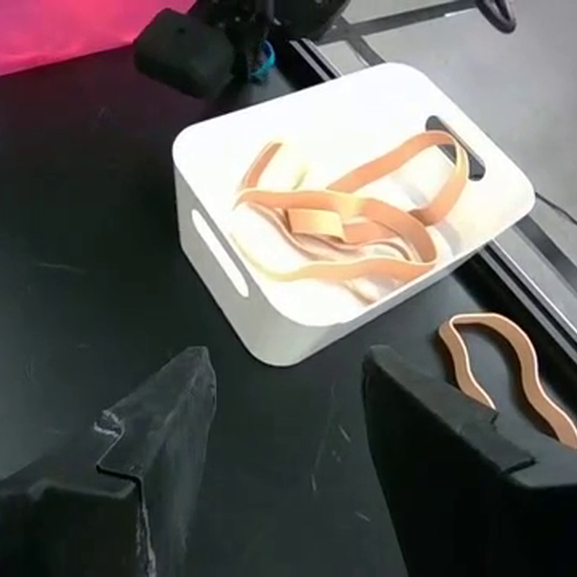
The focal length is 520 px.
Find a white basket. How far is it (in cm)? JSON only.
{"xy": [347, 119], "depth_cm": 35.7}
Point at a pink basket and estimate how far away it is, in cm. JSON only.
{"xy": [15, 34], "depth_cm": 40.4}
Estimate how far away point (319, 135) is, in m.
0.352
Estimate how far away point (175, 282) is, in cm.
33.7
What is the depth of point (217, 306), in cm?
33.4
